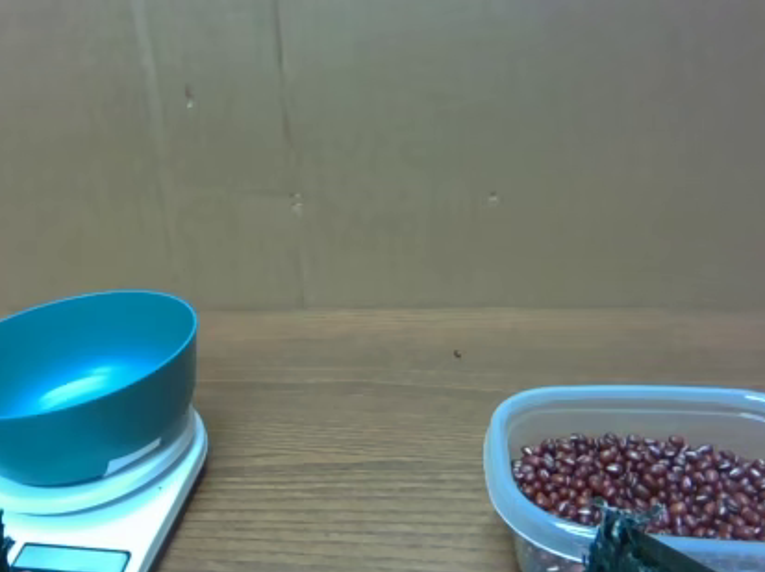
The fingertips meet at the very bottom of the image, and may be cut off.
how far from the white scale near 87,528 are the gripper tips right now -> about 28.5 cm
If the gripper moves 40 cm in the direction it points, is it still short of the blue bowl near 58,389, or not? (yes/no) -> no
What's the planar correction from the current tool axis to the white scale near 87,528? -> 12.1 cm to the left and 17.3 cm down
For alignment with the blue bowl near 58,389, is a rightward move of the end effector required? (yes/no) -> no
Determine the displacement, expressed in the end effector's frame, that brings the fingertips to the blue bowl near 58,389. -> 17.9 cm to the left, 15.1 cm down and 31.0 cm forward
